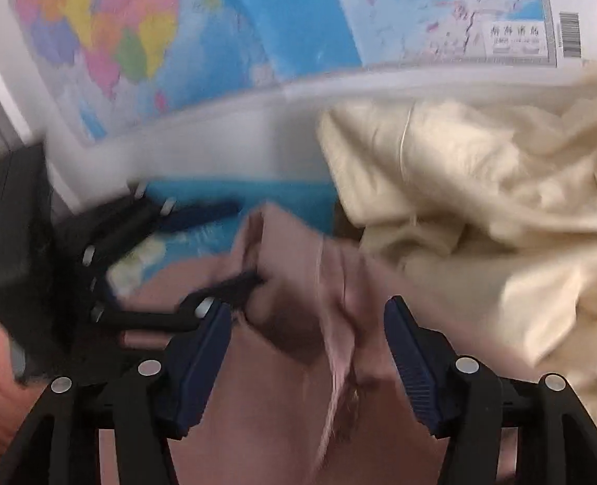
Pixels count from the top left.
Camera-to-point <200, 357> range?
82 mm
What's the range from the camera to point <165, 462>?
47 mm
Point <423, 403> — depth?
71 mm
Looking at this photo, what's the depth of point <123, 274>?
466 mm
